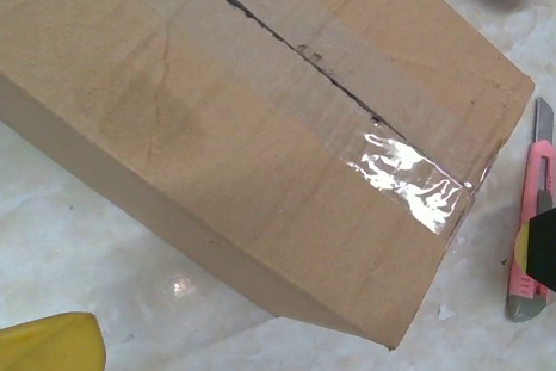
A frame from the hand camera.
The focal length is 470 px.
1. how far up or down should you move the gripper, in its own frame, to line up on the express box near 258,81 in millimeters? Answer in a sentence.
The express box near 258,81 is 28 millimeters up.
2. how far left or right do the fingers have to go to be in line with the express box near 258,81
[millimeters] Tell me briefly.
Roughly 27 millimeters left.
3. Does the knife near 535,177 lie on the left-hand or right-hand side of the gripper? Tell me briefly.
Right!
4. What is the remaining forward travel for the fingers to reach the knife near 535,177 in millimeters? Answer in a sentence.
I'd say 292 millimeters.
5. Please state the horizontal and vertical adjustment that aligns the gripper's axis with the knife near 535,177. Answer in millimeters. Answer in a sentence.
You'd move 172 millimeters right and 112 millimeters down.
